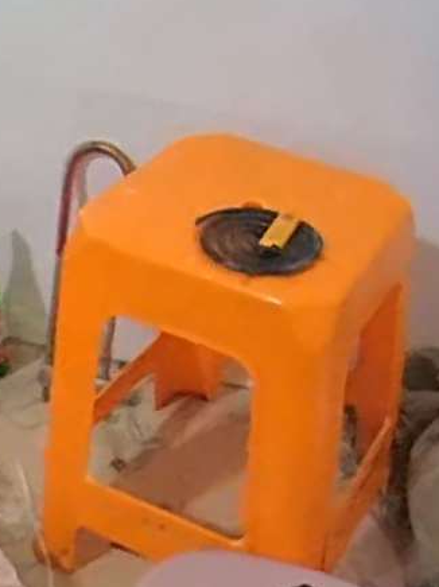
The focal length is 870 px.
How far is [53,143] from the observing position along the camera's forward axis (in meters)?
1.285

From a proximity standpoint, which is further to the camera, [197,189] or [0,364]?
[0,364]

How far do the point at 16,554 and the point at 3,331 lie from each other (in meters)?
0.432

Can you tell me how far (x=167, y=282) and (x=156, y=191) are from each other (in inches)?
5.27

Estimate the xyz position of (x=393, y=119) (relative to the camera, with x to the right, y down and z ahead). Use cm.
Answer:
(35.6, -35.5, 177.3)

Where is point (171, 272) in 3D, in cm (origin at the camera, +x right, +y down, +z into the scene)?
(-4.4, -1.9, 81.3)

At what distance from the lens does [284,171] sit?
0.953m

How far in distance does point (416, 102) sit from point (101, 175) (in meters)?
0.714

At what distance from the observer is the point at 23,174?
1.309 m

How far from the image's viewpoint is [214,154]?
3.167ft

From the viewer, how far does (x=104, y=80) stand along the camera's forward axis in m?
1.297

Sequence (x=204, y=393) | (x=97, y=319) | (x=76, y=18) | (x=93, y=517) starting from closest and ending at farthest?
(x=97, y=319) < (x=93, y=517) < (x=76, y=18) < (x=204, y=393)

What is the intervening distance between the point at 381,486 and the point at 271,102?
2.485 ft

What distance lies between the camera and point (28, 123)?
4.177 ft

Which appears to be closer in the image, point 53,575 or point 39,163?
point 53,575

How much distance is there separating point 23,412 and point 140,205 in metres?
0.563

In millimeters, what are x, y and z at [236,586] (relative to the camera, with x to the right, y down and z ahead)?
(16, 284, 824)

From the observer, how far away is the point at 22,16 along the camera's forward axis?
1208 mm

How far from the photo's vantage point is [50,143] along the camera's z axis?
1.285 m

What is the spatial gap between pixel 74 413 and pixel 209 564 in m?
0.241

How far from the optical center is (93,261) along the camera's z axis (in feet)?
2.840

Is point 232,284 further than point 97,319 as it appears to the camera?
No

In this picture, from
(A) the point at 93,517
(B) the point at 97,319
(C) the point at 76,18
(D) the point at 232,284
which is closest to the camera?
(D) the point at 232,284
